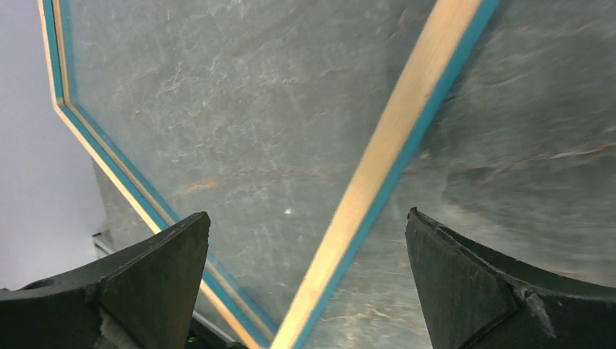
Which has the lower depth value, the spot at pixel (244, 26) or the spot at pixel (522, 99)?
spot at pixel (522, 99)
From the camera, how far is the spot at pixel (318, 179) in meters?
0.210
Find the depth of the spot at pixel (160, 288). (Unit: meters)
0.101
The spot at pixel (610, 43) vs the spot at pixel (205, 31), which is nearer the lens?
spot at pixel (610, 43)
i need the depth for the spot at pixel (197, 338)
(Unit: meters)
0.368
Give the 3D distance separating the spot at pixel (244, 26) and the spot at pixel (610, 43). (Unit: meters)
0.179
